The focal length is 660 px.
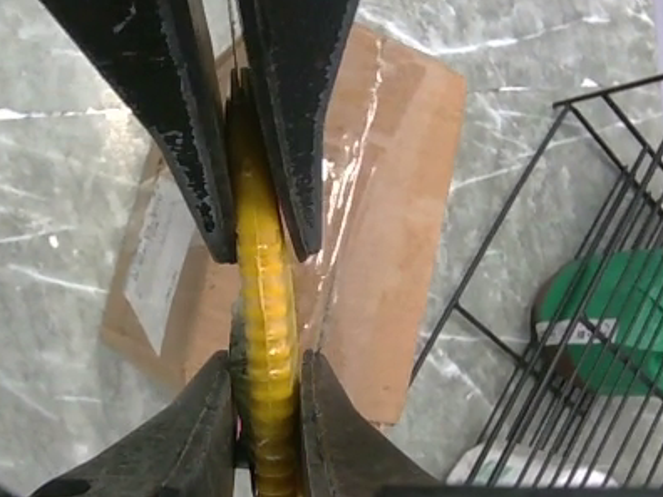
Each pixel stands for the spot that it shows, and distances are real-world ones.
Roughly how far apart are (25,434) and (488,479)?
1.108ft

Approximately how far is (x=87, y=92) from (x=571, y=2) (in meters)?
0.438

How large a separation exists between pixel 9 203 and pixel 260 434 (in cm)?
36.7

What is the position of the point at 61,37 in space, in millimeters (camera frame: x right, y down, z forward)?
(-182, -142, 439)

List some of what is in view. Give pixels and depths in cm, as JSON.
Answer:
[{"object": "box", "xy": [390, 206], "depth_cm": 28.9}]

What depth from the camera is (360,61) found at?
28.4cm

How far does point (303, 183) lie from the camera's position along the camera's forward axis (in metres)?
0.110

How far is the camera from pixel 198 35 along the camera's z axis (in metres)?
0.085

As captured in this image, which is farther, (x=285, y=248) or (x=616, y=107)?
(x=616, y=107)

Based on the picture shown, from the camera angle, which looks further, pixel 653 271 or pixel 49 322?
pixel 653 271

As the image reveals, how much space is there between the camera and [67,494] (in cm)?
6.8

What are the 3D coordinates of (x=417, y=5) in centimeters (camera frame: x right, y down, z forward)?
(7.0, -19.8, 55.4)

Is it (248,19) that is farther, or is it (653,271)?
(653,271)

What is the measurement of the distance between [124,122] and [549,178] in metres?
0.372

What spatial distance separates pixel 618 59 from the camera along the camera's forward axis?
0.642 metres

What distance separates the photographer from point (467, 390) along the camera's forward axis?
0.567 metres

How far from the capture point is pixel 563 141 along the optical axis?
614 mm

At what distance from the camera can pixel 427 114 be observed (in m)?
0.299
